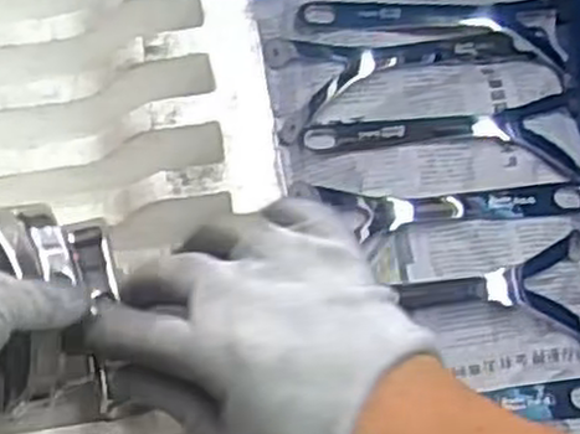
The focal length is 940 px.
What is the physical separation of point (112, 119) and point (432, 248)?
0.30m

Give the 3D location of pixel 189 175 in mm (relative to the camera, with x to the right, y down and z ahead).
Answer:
(-45, -19, 422)

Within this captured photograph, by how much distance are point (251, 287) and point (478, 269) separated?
36.4 centimetres

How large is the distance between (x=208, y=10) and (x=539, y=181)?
0.34m

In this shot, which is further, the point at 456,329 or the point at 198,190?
the point at 456,329

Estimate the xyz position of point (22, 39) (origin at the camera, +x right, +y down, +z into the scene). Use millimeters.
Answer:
(-134, -89, 473)

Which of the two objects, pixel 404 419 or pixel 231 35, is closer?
pixel 404 419

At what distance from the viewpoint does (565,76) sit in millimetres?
734

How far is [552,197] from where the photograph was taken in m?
0.69

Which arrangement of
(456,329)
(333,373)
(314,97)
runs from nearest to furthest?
(333,373) → (456,329) → (314,97)

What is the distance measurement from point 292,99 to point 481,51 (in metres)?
0.15

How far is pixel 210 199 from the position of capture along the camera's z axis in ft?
1.38

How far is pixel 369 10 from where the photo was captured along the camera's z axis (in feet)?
2.45

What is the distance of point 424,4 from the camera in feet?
2.44

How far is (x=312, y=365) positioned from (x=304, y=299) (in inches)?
1.13

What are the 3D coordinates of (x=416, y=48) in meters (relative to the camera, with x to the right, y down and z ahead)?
(0.098, -0.130, 0.750)

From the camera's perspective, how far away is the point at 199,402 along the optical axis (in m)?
0.34

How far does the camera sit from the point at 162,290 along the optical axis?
1.153ft

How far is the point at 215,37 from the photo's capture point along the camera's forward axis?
443 mm

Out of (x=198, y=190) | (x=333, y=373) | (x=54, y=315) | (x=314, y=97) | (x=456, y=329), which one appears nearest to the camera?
(x=333, y=373)

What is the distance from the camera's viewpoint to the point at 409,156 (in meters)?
0.70

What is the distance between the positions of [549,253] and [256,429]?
409 mm

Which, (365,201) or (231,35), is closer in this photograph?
(231,35)
